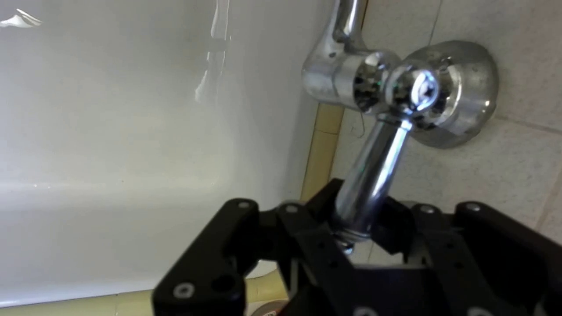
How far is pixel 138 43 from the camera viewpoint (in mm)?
403

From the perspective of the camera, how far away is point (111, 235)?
0.395 m

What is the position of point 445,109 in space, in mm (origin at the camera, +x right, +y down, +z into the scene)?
(101, -32, 202)

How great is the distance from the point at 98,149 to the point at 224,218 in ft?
1.269

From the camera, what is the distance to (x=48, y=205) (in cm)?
41.6

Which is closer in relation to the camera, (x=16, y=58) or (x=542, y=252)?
(x=542, y=252)

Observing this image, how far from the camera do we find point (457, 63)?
0.659 ft

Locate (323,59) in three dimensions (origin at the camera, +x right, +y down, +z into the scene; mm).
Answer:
(22, -54, 175)

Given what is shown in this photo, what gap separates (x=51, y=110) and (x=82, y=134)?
4.3 cm

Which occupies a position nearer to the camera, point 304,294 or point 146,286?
point 304,294

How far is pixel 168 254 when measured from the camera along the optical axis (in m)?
0.386

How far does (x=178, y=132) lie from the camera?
45.8 cm

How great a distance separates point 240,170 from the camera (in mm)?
489

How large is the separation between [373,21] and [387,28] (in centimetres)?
2.4

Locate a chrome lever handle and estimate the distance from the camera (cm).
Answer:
(377, 166), 13.4 cm

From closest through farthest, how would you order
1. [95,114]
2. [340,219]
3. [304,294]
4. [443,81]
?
1. [304,294]
2. [340,219]
3. [443,81]
4. [95,114]

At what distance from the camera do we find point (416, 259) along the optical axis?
90 mm

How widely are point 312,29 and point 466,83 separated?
0.191 metres
